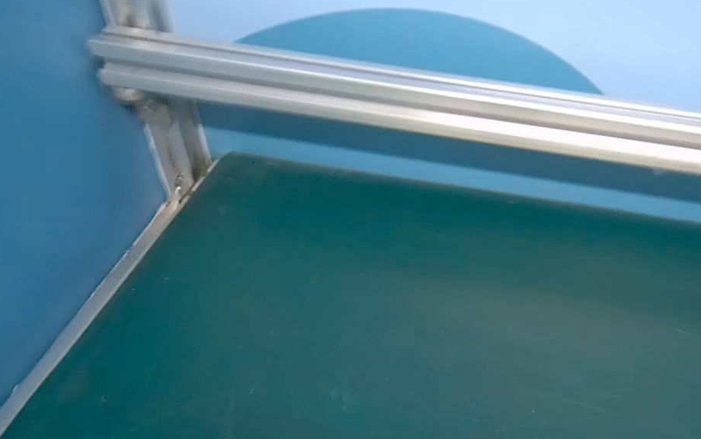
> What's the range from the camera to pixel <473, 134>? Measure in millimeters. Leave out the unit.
370
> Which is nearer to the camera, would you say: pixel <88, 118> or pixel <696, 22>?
pixel <696, 22>
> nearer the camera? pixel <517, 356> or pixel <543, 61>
pixel <517, 356>
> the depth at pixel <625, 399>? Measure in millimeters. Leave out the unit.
273
